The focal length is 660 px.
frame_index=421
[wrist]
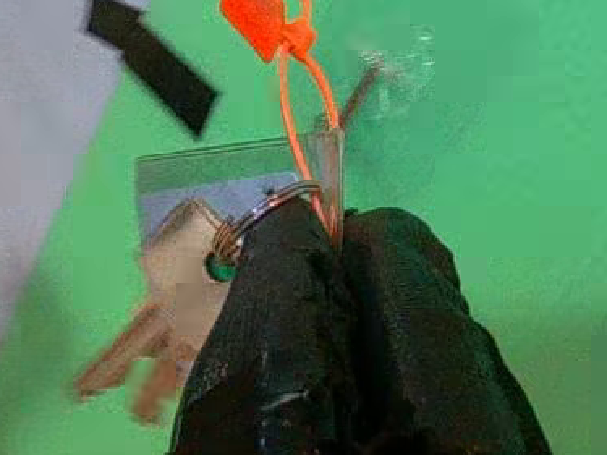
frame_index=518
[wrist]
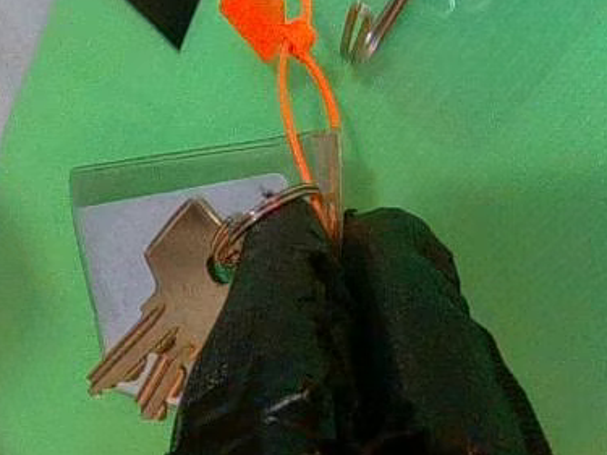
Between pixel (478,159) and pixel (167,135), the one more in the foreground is pixel (478,159).
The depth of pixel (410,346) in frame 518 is 2.7 inches.
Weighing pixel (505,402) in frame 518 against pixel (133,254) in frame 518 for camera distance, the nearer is pixel (505,402) in frame 518.
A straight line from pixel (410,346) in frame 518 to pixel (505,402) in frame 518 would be 0.4 inches long.
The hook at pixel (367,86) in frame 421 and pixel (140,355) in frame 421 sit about 3.3 inches from each other.
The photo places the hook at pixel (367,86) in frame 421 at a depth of 6.4 inches.
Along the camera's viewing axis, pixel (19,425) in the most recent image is 8.4 inches out.
